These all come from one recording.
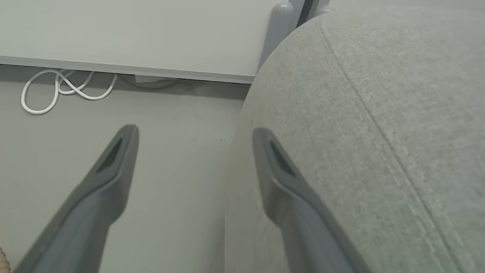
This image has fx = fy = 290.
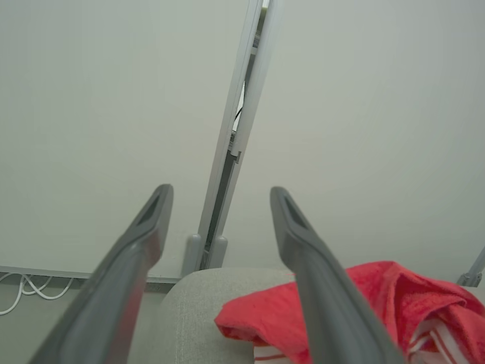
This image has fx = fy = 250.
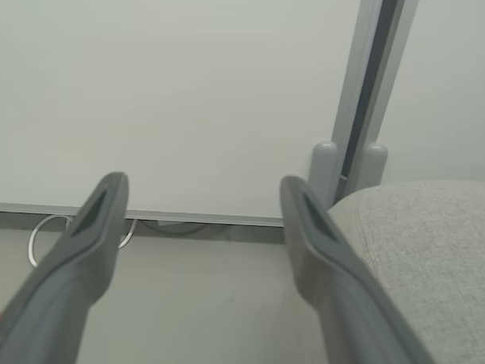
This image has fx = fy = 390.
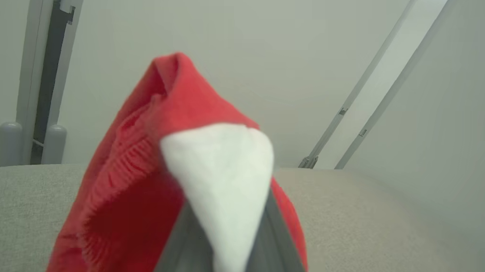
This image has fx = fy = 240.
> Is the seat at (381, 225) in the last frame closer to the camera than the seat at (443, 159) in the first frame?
no
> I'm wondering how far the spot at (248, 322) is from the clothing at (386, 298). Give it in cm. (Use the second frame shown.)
12.5 cm
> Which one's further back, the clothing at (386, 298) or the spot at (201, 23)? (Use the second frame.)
the spot at (201, 23)
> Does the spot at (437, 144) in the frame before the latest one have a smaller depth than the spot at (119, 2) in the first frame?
no
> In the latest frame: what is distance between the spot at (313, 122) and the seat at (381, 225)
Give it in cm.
66.3 cm
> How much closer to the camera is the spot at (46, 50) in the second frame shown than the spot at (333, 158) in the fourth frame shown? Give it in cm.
78.2 cm
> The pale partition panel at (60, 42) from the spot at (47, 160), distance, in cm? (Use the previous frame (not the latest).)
21.0 cm
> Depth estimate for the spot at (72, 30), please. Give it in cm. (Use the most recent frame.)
41.1 cm
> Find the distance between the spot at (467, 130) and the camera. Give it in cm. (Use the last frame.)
80.9 cm
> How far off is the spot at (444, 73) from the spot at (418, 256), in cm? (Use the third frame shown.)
41.6 cm
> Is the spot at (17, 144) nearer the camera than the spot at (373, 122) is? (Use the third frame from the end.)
yes
